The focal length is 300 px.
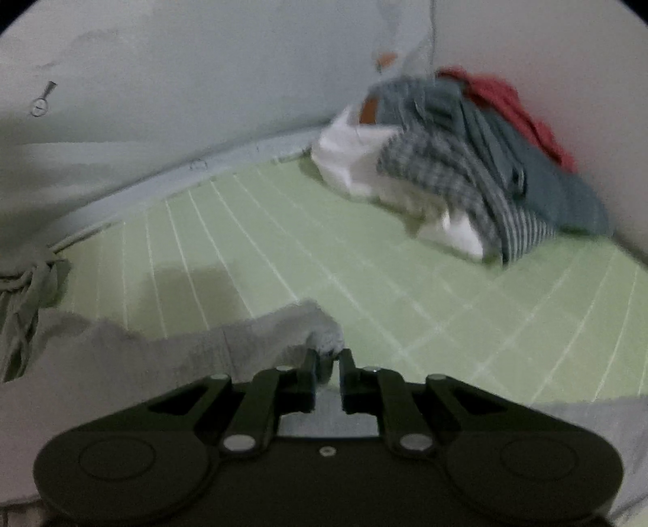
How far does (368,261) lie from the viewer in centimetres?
27.5

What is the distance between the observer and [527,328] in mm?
207

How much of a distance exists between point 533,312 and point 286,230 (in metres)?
0.26

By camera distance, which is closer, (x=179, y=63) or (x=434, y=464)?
(x=434, y=464)

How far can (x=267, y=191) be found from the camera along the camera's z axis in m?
0.39

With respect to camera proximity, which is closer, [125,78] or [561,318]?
[561,318]

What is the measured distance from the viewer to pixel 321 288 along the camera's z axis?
251 millimetres

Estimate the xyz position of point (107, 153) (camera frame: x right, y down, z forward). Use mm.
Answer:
(-316, -176, 314)

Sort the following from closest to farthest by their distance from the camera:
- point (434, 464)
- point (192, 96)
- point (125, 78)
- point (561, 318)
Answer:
point (434, 464)
point (561, 318)
point (125, 78)
point (192, 96)

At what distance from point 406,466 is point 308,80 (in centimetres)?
53.1

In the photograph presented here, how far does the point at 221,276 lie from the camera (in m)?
0.27

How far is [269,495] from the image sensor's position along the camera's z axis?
41 millimetres

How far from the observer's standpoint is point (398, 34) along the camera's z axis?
45.1cm

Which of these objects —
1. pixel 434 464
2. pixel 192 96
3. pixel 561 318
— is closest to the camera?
pixel 434 464

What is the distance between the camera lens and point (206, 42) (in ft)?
0.96

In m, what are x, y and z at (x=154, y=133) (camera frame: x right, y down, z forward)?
(-0.254, -0.208, 0.343)

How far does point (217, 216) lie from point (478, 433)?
0.36 m

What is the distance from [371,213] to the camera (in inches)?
13.39

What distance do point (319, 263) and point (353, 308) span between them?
2.42 inches

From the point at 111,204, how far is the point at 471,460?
1.656 feet

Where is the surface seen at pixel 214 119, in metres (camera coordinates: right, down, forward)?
(-0.179, -0.241, 0.388)

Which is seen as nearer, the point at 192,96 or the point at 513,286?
the point at 513,286

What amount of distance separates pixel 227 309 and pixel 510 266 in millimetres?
265
